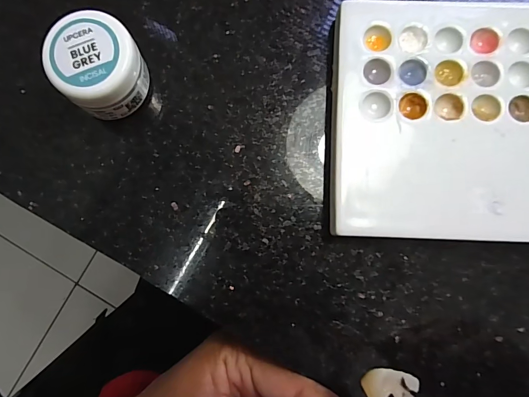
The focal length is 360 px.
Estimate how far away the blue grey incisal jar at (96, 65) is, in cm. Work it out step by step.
Endpoints: (96, 10), (96, 118)
Real span ≈ 4.2 cm
Span in pixels = 118 - 10 = 108 px
Depth = focal length × real span / span in pixels = 360 × 4.2 / 108 = 14.0 cm
